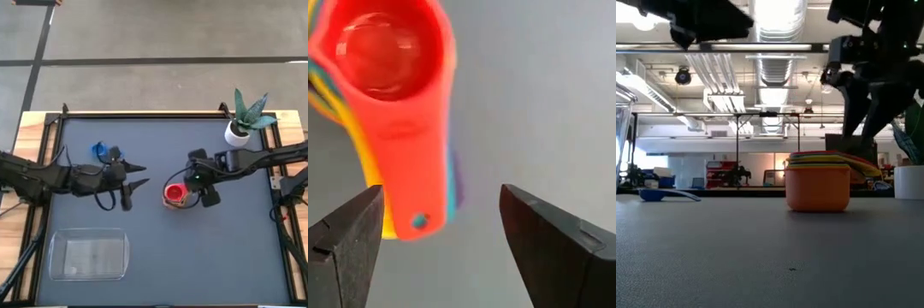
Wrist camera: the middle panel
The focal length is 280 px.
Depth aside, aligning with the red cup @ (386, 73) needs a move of 1.2 in to the left and 1.8 in up.
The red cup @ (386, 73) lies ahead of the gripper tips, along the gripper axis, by 1.9 in.
